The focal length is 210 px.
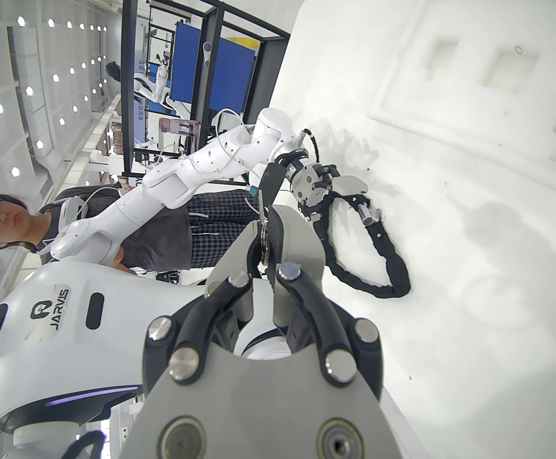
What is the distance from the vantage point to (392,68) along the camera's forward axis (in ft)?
1.046

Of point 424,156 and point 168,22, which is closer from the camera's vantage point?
point 424,156

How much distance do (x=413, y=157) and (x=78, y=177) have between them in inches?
271.01

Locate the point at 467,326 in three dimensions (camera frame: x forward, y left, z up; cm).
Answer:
(26.7, -27.9, -14.4)

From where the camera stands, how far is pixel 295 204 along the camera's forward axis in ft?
1.948

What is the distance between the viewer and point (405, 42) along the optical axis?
0.296 meters

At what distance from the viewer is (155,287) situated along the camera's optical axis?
47.5cm

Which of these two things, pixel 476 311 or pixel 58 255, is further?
pixel 58 255

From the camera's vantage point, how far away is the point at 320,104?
19.58 inches

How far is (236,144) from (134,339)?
42.4 centimetres

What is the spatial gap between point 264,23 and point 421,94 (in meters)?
0.991

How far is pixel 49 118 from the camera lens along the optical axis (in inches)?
170.00

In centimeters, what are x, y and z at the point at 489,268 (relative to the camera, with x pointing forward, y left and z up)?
(24.7, -28.9, -5.8)

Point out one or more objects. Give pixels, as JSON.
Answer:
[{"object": "key", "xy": [261, 207]}]

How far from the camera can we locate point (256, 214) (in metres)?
1.049

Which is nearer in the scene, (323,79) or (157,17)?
(323,79)

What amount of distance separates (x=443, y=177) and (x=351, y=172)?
16.9 centimetres

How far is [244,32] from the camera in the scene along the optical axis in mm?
1194
